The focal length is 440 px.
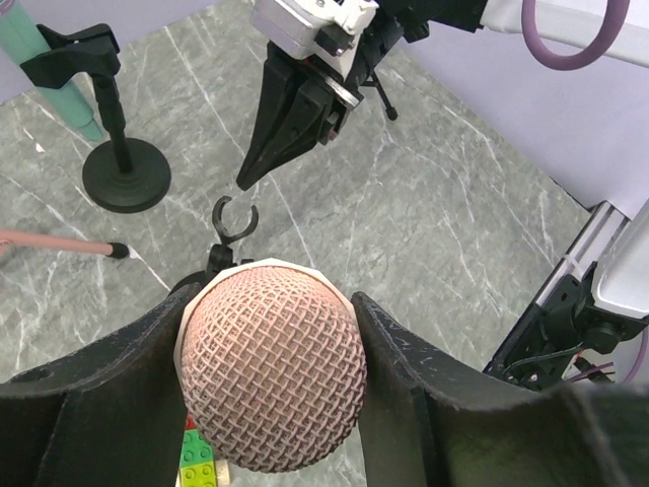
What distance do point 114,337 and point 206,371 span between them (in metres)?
0.02

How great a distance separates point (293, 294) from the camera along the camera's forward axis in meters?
0.10

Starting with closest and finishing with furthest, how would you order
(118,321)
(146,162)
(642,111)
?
(118,321)
(146,162)
(642,111)

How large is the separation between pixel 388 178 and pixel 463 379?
623 millimetres

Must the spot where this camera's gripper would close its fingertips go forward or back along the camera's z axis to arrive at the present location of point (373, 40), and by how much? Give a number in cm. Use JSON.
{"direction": "forward", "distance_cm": 19.3}

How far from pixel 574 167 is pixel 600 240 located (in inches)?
5.36

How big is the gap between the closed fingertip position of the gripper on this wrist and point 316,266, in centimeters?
44.1

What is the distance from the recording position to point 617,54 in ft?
0.99

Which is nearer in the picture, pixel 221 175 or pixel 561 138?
pixel 221 175

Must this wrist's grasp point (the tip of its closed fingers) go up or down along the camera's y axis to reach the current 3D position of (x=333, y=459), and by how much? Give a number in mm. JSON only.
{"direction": "down", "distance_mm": 227}

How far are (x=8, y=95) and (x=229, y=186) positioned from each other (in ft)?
1.06

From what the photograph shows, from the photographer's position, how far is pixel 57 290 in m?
0.49

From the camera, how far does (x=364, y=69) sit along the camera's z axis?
13.77 inches

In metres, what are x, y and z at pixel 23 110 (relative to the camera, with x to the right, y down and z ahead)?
(-0.408, -0.181, 0.564)

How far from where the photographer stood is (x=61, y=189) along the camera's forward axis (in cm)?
53.4

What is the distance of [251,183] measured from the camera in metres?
0.38

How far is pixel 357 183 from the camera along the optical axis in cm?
66.4

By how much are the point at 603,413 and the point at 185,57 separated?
0.75 m

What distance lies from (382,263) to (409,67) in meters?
0.40

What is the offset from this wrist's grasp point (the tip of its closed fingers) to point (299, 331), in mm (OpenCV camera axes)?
(10, 2, -48)

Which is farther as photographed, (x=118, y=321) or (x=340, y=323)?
(x=118, y=321)

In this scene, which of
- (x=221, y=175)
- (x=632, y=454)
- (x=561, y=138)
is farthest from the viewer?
(x=561, y=138)

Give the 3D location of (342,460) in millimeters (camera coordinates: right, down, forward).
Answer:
(20, 247, 498)

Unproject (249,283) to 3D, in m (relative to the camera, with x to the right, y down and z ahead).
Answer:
(-0.018, 0.010, 0.107)

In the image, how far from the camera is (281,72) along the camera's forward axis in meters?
0.31

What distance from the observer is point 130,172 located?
550 mm

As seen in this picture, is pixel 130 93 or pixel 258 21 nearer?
pixel 258 21
